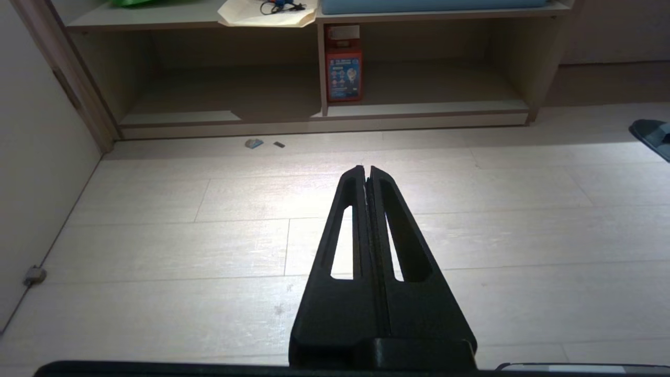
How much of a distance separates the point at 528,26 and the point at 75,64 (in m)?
1.596

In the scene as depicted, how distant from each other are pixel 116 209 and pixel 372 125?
3.008 feet

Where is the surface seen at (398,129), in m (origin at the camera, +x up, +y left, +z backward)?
(0.245, -0.238, -1.335)

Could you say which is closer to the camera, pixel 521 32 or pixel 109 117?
pixel 109 117

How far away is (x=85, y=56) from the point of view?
1.116 m

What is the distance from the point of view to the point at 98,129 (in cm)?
120.1

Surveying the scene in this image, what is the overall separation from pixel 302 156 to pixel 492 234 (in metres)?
0.668

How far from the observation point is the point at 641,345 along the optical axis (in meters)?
0.723

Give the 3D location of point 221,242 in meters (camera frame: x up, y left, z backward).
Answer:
(-0.141, 0.324, -0.949)

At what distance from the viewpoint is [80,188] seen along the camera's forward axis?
1101mm

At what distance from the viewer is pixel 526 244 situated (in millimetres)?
923

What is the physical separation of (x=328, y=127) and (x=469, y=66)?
76.0 cm

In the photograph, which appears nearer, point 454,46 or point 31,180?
point 31,180

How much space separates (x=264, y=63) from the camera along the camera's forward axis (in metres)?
1.625

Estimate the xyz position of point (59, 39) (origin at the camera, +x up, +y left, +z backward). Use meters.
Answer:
(0.466, 0.852, -1.033)

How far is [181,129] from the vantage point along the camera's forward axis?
4.240 ft

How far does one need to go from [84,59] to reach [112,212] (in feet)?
1.713

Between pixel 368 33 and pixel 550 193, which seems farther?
pixel 368 33

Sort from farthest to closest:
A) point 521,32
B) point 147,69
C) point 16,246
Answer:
point 147,69 > point 521,32 > point 16,246

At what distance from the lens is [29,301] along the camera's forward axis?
83.6cm

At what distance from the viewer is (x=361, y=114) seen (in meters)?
1.290

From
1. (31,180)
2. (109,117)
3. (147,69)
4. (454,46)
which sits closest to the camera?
(31,180)

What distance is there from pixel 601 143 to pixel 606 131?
91mm
